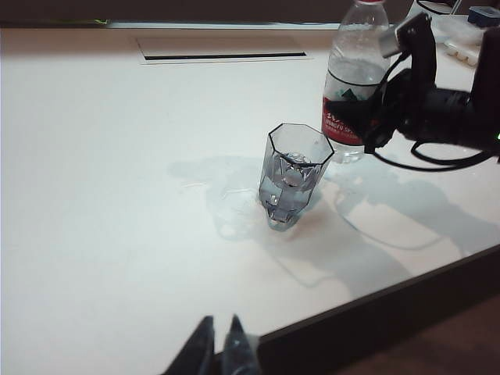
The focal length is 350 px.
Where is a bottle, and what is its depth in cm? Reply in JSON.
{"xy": [358, 66], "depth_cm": 39.0}
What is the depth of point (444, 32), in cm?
103.9
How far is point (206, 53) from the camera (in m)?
0.759
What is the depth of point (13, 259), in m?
0.368
